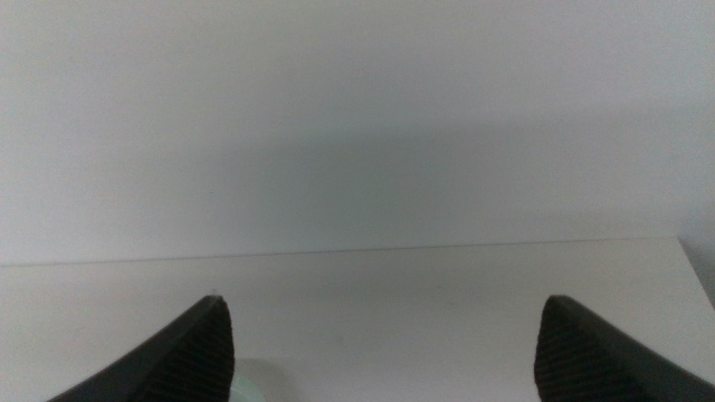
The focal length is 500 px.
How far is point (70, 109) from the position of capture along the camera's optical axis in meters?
0.595

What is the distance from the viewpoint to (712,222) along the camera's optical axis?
1.907ft

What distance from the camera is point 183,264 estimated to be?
717 millimetres

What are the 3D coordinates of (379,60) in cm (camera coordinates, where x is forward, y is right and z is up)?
(51.6, 3.0, 14.6)

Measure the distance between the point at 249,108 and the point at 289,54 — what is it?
8.1cm

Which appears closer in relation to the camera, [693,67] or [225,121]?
[693,67]

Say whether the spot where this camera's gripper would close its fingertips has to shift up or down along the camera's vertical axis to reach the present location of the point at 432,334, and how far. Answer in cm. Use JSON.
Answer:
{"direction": "down", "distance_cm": 11.0}

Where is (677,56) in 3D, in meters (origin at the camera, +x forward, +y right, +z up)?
(0.479, 0.310, 0.139)

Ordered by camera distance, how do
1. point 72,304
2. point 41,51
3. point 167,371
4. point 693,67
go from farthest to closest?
point 72,304
point 41,51
point 693,67
point 167,371

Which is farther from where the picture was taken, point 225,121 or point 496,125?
point 225,121

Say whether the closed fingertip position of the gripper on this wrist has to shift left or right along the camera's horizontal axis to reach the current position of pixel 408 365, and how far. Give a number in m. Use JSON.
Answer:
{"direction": "right", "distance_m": 0.053}

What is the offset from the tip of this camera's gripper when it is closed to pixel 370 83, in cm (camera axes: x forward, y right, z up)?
(41.2, 1.4, 15.9)

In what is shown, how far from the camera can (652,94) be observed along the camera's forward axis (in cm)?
50.2

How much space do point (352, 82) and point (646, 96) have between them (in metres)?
0.294

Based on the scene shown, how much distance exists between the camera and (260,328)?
59.7 cm

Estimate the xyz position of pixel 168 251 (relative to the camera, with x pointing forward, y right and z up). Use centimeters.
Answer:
(71.8, -25.8, -6.8)

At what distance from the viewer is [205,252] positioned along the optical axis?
0.709 meters

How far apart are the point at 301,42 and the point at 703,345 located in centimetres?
49.3

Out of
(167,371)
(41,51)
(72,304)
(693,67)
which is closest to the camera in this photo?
(167,371)

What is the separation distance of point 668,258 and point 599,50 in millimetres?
259

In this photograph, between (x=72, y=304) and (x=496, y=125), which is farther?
(x=72, y=304)

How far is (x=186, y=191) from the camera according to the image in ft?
2.114

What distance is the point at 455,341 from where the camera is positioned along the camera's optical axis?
53.8 cm

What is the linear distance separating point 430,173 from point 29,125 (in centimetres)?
48.6

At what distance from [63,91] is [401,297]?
1.504ft

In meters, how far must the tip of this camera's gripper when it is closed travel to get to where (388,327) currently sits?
0.462

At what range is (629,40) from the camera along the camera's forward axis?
0.477 metres
